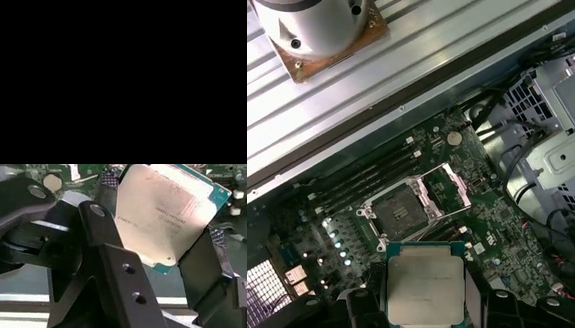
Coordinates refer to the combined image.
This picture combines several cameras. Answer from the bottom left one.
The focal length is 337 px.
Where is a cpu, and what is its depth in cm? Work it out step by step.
Pixel: (173, 200)
Edges: (118, 183), (199, 235)
Size in pixels = sqrt((199 - 118)^2 + (235 - 183)^2) = 96 px
True size: about 4.3 cm
Distance = focal length * true size / size in pixels = 337 * 4.3 / 96 = 15.1 cm
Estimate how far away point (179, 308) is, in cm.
26.6
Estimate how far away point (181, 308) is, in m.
0.27
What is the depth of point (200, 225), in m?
0.15
